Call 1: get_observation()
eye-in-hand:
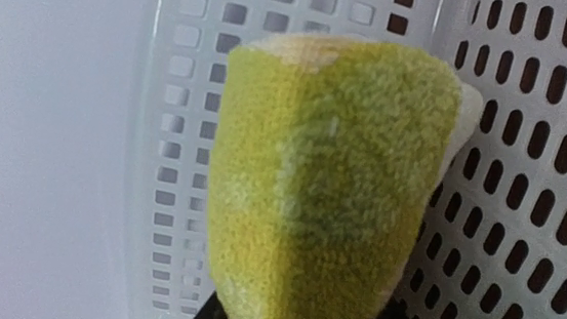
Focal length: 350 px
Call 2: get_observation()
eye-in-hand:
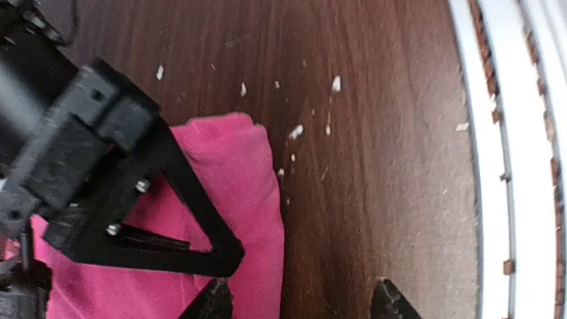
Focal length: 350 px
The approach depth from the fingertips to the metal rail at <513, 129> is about seventy-three millimetres.
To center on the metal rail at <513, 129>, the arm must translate right.
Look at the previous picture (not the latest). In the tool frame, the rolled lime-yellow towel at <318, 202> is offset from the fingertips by three millimetres to the right, forty-nine millimetres up and sixteen millimetres back.
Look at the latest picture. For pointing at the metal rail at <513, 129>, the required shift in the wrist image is up.
